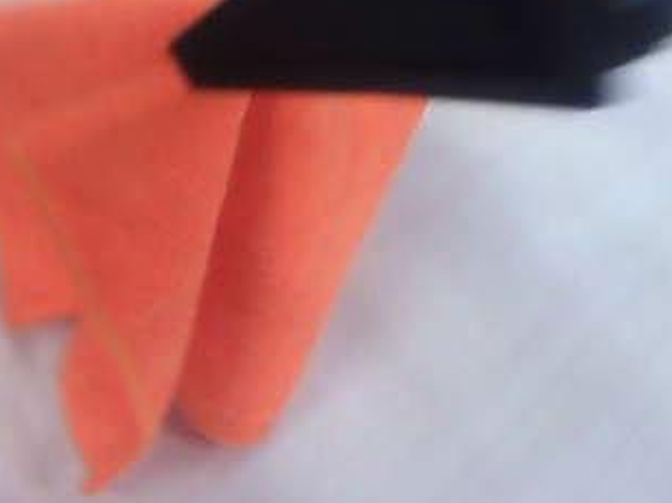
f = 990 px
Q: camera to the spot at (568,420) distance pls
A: 15.7 in
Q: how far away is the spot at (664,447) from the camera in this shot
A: 16.1 in
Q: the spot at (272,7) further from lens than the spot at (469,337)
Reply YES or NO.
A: NO
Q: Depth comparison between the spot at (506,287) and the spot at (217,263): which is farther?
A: The spot at (506,287)
